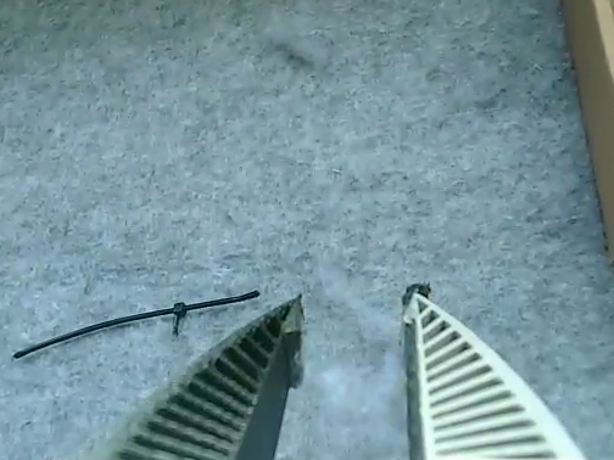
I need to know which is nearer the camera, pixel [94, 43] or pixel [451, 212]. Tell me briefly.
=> That would be pixel [451, 212].
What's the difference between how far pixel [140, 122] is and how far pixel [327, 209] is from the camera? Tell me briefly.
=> Just about 0.041 m.
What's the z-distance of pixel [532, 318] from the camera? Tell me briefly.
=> About 0.196 m from the camera.
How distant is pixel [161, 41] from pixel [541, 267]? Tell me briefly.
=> Around 0.215 m.
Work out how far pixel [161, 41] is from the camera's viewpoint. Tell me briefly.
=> Pixel [161, 41] sits about 0.289 m away.
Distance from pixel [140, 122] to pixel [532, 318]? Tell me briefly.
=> Looks like 0.198 m.
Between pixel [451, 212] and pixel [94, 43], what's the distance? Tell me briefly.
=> Around 0.212 m, point to point.
